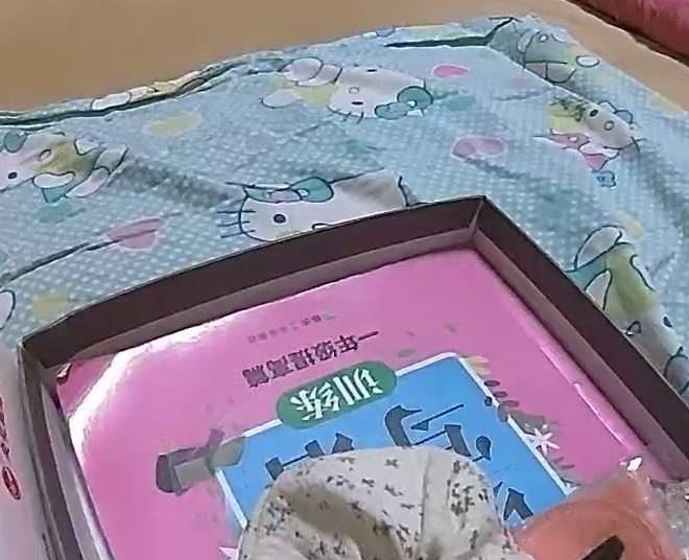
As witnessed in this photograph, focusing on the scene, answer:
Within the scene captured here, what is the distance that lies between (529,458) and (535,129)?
0.921 ft

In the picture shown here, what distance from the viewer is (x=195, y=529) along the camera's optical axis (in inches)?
8.29

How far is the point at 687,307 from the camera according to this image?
1.007ft

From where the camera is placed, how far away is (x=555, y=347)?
284 mm

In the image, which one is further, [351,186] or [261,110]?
[261,110]

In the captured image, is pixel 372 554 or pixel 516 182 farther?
pixel 516 182

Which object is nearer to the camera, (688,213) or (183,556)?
(183,556)

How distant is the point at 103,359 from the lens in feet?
0.835

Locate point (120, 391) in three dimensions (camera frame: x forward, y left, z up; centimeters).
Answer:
(24.8, 9.2, -4.0)

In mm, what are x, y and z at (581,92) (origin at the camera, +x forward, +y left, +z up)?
(483, -182, 161)

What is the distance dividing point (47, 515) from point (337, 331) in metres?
0.145

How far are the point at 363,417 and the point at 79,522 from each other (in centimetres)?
11.7

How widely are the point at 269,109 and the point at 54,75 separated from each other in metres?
0.215

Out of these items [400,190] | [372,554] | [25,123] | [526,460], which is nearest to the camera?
[372,554]

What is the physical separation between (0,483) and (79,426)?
7.4cm

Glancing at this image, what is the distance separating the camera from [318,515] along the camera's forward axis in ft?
0.428

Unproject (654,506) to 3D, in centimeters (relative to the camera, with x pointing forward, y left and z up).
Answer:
(12.9, -7.2, -5.1)

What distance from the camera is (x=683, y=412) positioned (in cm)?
22.8

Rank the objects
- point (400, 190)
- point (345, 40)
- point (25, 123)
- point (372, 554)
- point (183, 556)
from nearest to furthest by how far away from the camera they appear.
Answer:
point (372, 554) → point (183, 556) → point (400, 190) → point (25, 123) → point (345, 40)

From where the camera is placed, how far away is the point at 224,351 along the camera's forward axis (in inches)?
10.53

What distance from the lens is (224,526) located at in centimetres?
21.2

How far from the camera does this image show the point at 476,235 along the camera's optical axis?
1.070 ft

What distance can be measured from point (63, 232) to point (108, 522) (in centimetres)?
19.5
